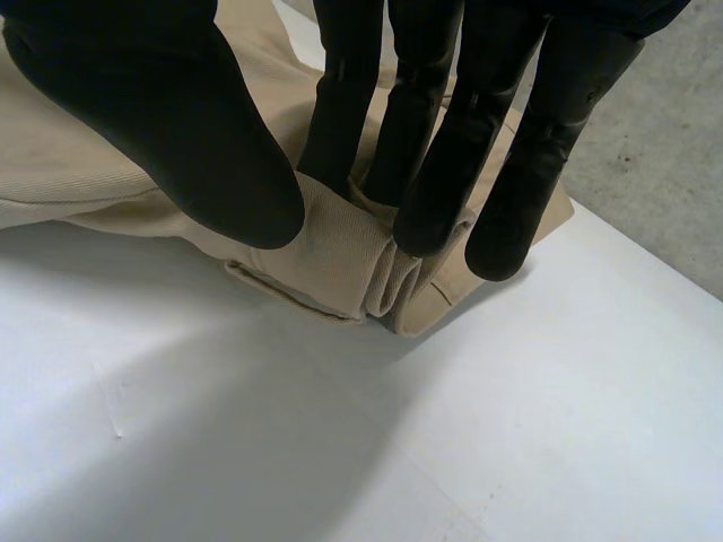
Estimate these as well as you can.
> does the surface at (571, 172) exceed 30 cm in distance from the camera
Yes.
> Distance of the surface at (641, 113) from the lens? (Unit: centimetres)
54.5 cm.
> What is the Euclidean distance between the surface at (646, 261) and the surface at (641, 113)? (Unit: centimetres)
18.3 cm.
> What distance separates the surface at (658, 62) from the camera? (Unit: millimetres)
522 mm.
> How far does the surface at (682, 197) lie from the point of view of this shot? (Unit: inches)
21.5 in.
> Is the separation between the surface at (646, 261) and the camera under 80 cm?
Yes.
